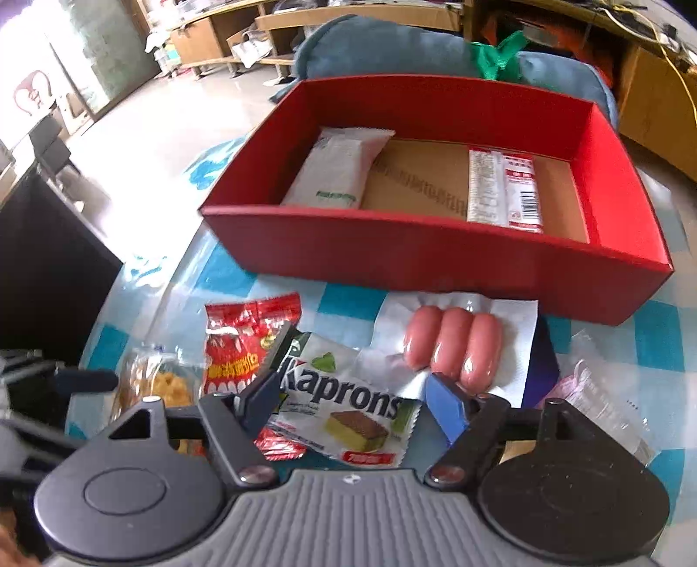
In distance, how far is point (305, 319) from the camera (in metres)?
0.213

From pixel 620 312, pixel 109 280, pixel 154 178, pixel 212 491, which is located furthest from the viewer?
pixel 154 178

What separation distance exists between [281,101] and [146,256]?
20.2 cm

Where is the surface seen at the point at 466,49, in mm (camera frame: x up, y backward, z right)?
(288, -268, 130)

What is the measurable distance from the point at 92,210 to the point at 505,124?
56.21 inches

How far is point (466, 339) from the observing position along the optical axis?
0.536 ft

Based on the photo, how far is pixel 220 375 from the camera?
188 millimetres

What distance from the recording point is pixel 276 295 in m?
0.227

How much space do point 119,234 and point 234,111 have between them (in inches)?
23.55

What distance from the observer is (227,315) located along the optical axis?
201mm

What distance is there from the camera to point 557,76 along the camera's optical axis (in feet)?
0.777

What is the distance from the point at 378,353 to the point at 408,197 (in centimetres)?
13.8

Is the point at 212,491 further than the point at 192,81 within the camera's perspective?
No

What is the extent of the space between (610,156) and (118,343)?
0.444 meters

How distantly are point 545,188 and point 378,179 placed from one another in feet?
0.481

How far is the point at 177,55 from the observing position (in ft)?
4.352

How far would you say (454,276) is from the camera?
0.582 ft

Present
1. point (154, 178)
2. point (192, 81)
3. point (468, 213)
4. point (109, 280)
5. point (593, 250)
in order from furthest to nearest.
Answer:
point (192, 81), point (154, 178), point (109, 280), point (468, 213), point (593, 250)

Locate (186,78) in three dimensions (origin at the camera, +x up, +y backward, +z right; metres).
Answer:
(1.378, -1.449, -1.017)

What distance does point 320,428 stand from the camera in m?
0.148

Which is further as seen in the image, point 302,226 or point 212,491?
point 302,226

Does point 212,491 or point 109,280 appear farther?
point 109,280

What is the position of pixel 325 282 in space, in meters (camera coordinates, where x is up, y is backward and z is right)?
(0.014, -0.224, -0.018)
